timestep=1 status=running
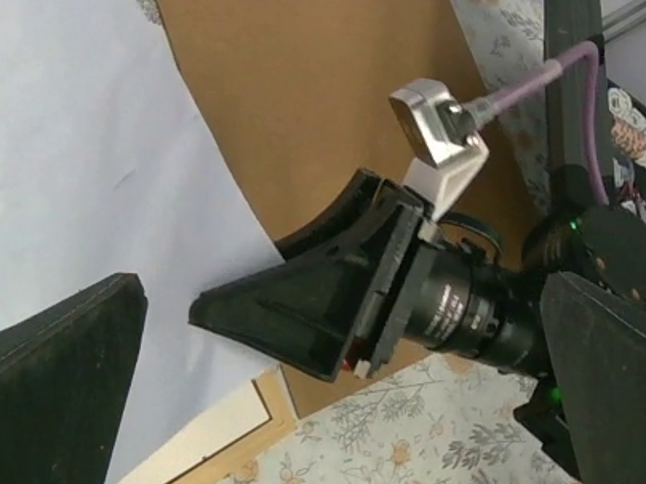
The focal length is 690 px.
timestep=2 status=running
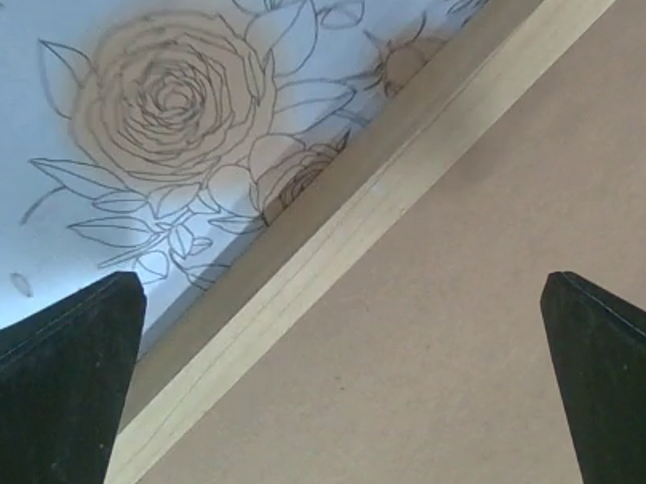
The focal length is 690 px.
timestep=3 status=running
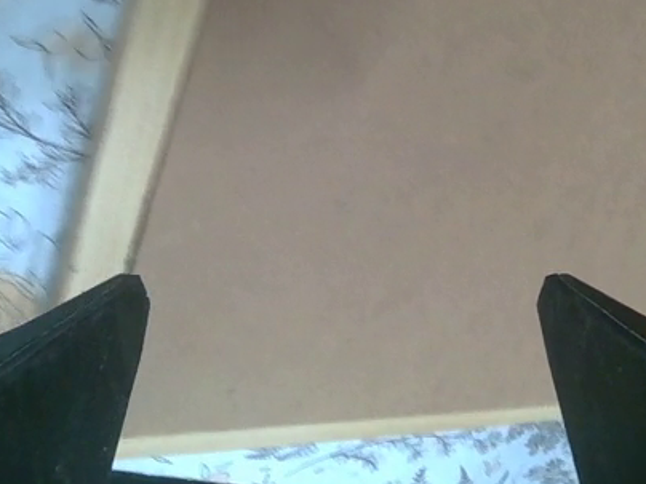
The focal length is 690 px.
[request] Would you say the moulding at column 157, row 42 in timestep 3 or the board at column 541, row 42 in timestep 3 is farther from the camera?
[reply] board
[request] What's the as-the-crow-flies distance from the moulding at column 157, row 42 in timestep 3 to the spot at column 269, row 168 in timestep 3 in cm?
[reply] 5.1
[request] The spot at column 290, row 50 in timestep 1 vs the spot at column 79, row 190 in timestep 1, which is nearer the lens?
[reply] spot at column 79, row 190 in timestep 1
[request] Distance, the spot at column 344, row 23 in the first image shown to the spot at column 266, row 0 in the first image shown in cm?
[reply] 9.0
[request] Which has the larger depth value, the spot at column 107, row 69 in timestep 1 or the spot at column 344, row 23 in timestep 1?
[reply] spot at column 344, row 23 in timestep 1
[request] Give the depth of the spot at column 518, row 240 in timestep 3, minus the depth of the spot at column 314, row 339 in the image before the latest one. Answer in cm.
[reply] 7.5
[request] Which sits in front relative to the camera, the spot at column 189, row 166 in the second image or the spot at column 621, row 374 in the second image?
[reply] spot at column 621, row 374 in the second image
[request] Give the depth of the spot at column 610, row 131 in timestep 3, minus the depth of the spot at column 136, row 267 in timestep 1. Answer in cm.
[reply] -22.6
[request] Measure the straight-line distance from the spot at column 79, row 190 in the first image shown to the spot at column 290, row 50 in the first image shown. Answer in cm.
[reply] 24.2
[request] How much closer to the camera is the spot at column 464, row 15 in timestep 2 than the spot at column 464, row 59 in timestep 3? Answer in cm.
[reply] 5.0
